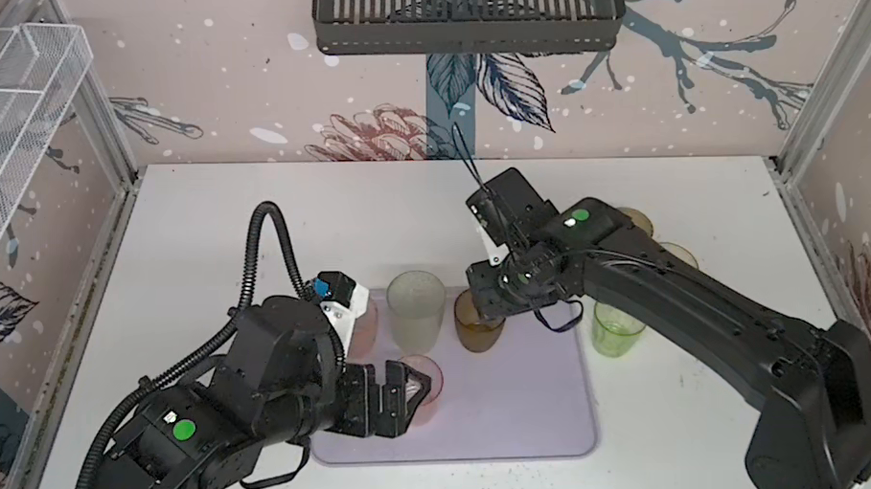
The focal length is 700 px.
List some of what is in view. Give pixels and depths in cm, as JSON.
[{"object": "black hanging wire basket", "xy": [361, 7], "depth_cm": 94.7}]
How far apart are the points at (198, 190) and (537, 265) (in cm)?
77.1
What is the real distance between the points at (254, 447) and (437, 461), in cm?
42.4
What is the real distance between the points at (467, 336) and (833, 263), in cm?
64.3
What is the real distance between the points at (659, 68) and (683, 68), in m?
0.038
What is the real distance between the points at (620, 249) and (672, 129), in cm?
71.5
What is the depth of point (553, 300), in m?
0.796
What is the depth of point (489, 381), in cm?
97.7
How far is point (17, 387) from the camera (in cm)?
95.9
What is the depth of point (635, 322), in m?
0.588
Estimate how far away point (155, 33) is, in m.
1.068
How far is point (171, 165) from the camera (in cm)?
124.4
